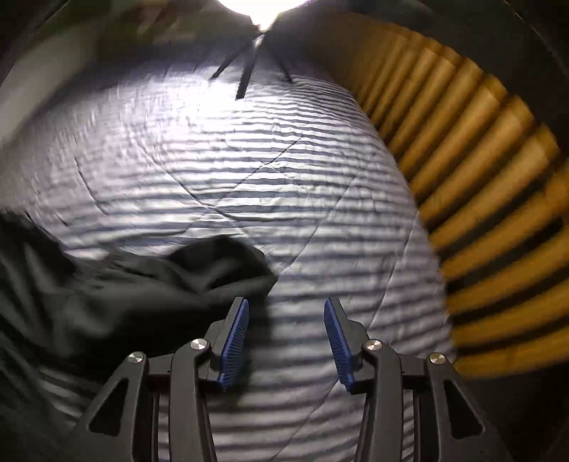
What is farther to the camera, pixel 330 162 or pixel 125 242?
pixel 330 162

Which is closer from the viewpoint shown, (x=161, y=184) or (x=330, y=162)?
(x=161, y=184)

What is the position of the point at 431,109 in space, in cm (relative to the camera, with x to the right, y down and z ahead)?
(25.2, -22.8, 25.7)

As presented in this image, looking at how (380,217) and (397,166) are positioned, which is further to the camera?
(397,166)

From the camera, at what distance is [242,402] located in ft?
0.49

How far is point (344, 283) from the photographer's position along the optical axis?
0.23 m

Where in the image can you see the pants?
[160, 281]

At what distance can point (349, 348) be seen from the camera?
0.245 ft

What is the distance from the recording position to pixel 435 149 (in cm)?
27.2

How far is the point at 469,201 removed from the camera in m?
0.22

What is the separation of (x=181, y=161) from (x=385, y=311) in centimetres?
31.2

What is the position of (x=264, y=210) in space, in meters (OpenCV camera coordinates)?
(-0.022, -0.036, 0.244)

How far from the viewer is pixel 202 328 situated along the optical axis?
16.5cm

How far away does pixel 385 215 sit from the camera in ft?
0.92

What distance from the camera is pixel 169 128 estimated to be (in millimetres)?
277

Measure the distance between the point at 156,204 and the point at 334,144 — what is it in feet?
0.93

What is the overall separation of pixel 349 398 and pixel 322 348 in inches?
2.44

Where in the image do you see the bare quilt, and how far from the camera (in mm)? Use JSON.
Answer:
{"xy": [285, 171], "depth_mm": 278}

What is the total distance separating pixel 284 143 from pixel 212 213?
0.16m
